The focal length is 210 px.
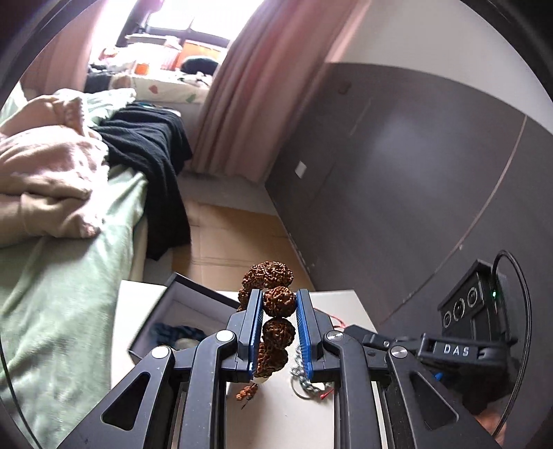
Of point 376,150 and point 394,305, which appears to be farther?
point 376,150

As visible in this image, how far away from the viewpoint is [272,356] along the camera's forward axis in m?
0.109

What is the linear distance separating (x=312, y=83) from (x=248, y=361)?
165.2 centimetres

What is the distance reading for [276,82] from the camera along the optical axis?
1.159 m

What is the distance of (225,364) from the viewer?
0.215 ft

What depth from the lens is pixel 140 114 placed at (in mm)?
700

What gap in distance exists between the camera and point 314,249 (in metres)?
1.122

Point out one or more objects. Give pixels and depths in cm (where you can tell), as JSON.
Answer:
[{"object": "black jewelry box", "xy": [183, 307], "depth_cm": 25.8}, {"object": "dark wall panel", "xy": [397, 193], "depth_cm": 71.3}, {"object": "brown seed-bead bracelet", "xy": [273, 301]}, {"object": "blue bracelet", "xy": [180, 333]}, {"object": "white table", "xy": [283, 411], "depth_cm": 20.2}]

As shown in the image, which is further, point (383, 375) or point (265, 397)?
point (265, 397)

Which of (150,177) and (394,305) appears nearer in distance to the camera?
(150,177)

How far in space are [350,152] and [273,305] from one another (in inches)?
40.69

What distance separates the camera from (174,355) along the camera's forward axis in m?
0.066

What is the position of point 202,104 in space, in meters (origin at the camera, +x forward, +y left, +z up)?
(1.091, 0.485, 0.864)

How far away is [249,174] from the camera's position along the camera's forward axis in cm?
161.3

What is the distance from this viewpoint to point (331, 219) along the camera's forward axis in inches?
40.64

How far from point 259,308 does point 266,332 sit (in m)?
0.020

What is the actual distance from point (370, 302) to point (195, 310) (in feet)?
2.338

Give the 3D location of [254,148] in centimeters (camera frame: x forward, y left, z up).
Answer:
(146.8, 17.5, 68.1)
